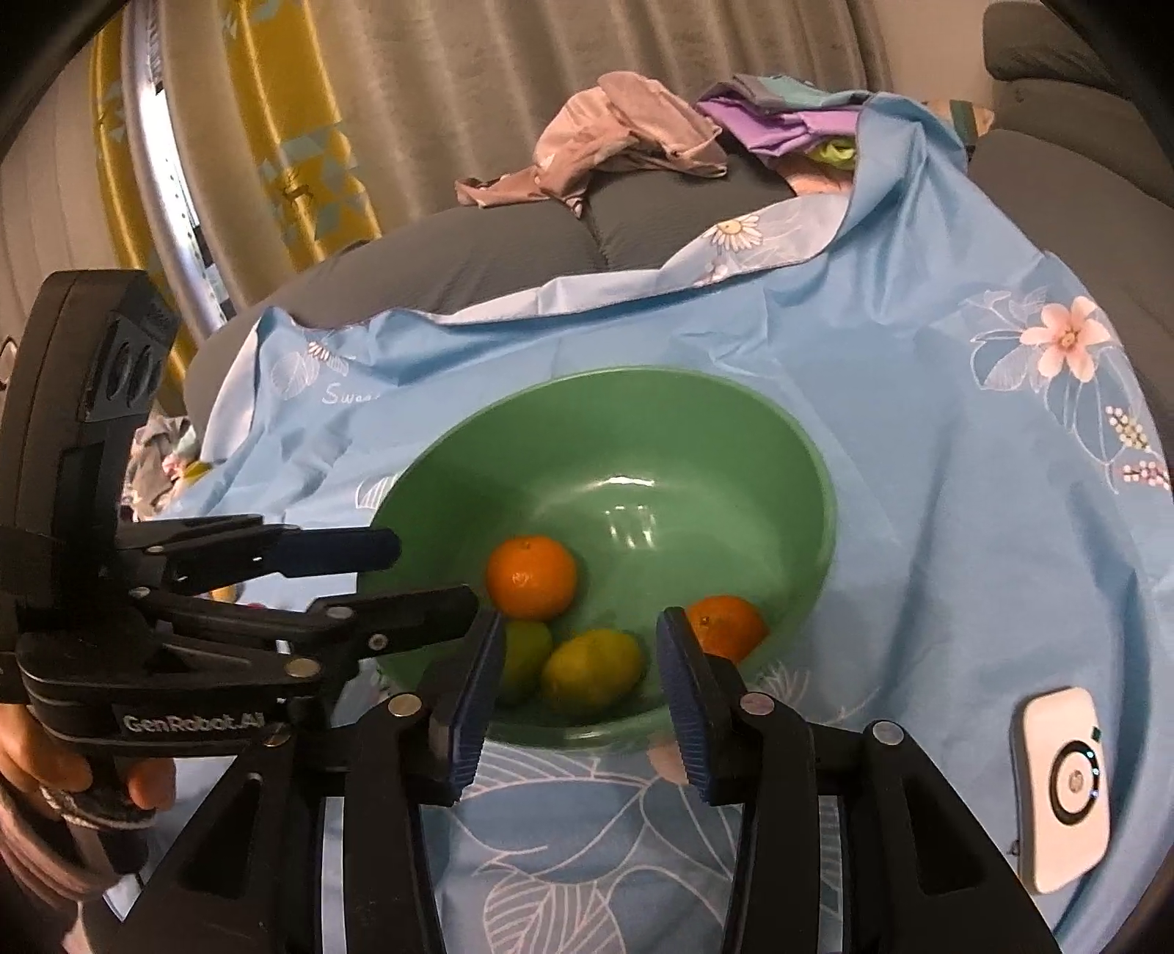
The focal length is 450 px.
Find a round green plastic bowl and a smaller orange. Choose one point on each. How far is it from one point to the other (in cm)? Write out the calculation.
Round green plastic bowl: pixel (679, 488), depth ≈ 26.5 cm
Smaller orange: pixel (532, 574), depth ≈ 21.5 cm
Gap across the image ≈ 9.2 cm
Depth gap = 26.5 - 21.5 = 5.0 cm
Straight-line distance = √(gap across the image² + depth gap²) = √(9.2² + 5.0²) = 10.5 cm
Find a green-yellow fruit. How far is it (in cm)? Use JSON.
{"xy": [596, 667], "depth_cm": 17.2}
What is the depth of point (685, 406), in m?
0.245
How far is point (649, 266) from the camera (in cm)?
49.6
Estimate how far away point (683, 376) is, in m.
0.239
